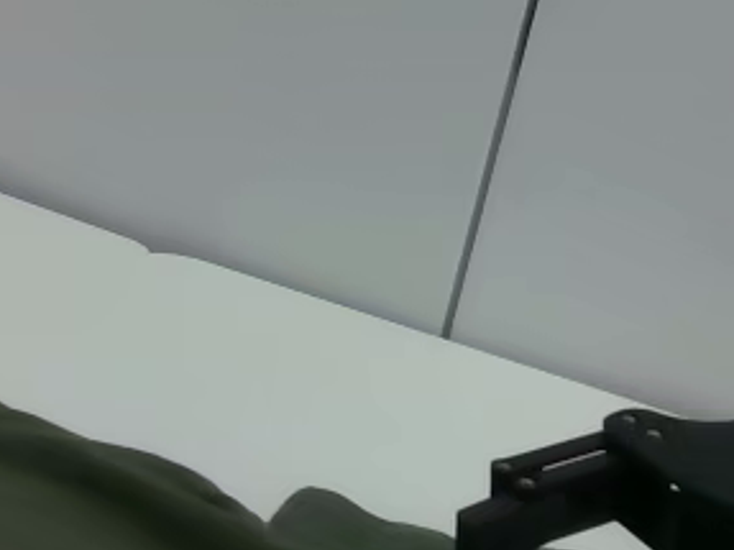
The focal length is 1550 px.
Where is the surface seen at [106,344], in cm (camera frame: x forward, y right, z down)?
(72.2, -12.2, 3.3)

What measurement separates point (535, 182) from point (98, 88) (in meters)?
0.275

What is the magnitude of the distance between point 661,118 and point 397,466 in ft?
0.921

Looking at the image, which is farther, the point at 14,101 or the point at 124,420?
the point at 14,101

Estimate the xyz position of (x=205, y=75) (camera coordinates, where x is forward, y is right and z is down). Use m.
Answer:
(0.916, -0.095, -0.119)

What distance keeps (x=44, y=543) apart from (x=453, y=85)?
44.6 centimetres

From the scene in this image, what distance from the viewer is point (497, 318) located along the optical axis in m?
0.880

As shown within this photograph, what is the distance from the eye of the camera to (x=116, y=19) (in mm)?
931

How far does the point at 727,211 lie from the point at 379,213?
188mm

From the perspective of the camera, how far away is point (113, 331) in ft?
2.437

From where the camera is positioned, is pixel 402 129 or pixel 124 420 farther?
pixel 402 129

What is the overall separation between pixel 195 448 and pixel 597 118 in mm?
336

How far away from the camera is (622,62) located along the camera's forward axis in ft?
2.759

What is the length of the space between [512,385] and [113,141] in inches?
11.51

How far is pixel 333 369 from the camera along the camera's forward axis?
773 mm

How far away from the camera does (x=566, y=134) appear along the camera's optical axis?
854 millimetres

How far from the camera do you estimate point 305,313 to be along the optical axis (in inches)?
34.01

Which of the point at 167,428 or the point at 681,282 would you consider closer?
the point at 167,428

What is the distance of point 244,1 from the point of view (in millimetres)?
902

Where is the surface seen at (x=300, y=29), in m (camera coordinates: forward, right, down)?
(0.894, -0.038, -0.142)

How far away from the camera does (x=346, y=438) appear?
0.678 m
